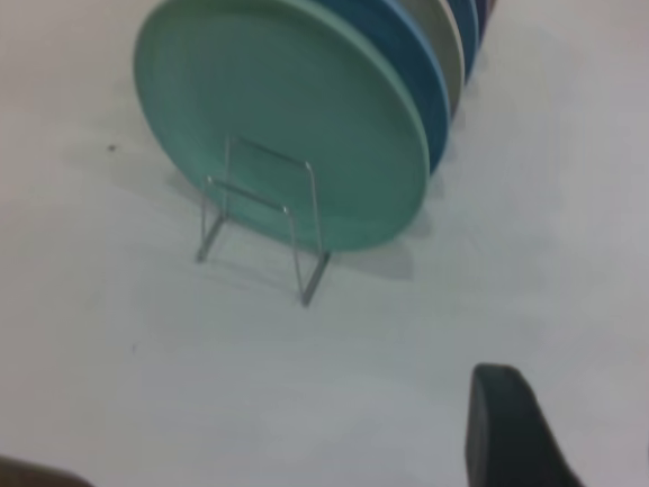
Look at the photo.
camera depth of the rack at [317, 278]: 0.492 m
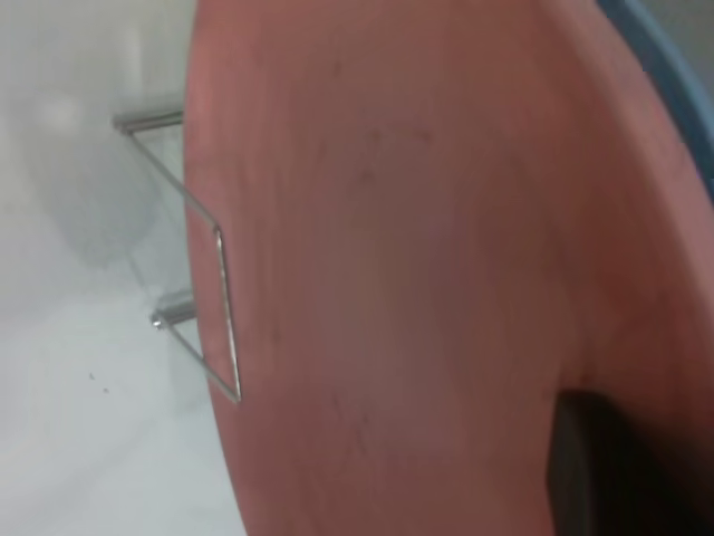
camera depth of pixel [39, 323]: 0.280 m
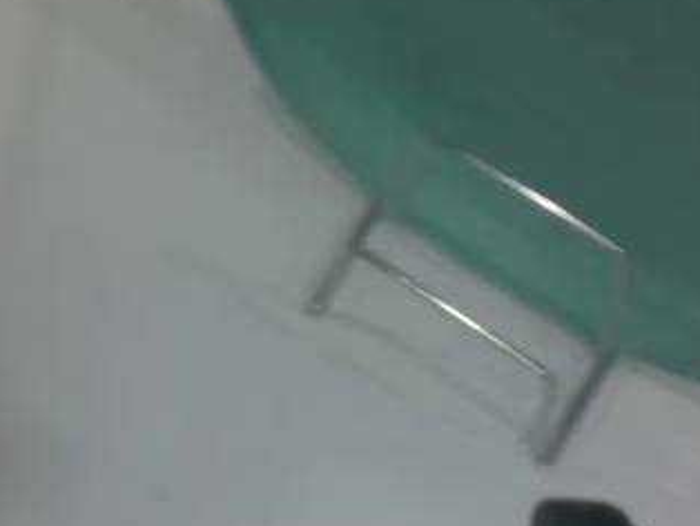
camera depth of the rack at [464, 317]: 0.434 m
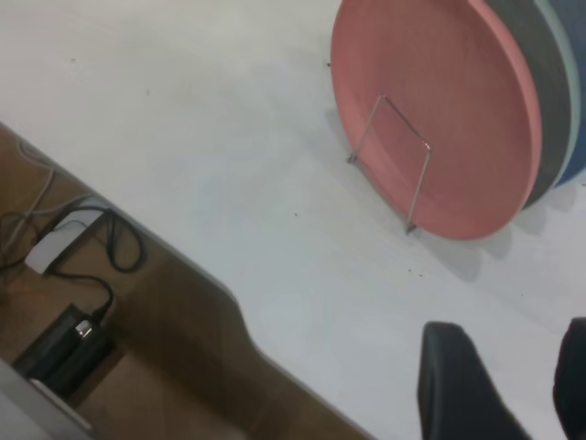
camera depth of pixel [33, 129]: 0.507 m
